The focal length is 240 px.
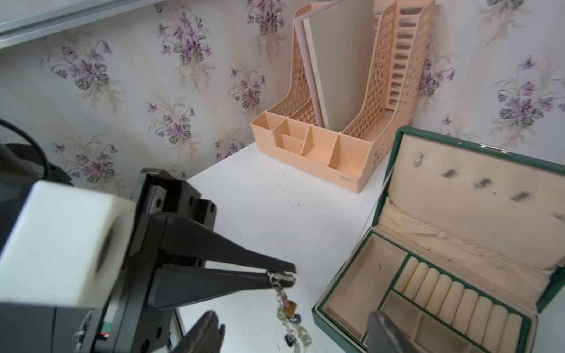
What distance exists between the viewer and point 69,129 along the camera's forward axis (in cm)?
54.6

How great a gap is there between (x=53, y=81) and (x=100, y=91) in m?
0.074

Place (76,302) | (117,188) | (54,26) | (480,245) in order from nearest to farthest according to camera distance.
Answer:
1. (76,302)
2. (480,245)
3. (54,26)
4. (117,188)

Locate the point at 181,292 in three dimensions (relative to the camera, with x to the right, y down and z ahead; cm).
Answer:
(-5.4, 5.9, 12.8)

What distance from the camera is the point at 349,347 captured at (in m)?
0.308

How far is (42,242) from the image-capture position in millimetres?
62

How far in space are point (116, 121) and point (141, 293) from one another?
59.0 centimetres

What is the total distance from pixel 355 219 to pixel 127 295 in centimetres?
44.1

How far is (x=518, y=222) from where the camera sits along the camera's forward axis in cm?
28.8

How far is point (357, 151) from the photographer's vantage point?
547mm

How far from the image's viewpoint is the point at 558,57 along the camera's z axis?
1.356 feet

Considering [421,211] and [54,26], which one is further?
[54,26]

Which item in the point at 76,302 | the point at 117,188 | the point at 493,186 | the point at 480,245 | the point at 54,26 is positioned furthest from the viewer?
the point at 117,188

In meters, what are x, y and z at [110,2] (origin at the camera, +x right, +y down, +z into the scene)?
(-0.323, -0.304, 0.472)

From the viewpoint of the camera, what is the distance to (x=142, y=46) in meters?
0.552

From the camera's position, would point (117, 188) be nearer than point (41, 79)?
No

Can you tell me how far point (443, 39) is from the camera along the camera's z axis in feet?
1.823

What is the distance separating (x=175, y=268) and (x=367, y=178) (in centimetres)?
49.3

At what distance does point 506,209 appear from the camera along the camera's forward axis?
29.4 centimetres

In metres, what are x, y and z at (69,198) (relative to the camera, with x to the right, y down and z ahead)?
(-0.059, 0.006, 0.067)

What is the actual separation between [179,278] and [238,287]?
0.033m

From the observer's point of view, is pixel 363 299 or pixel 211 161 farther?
pixel 211 161

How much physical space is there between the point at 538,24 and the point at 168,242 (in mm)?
658
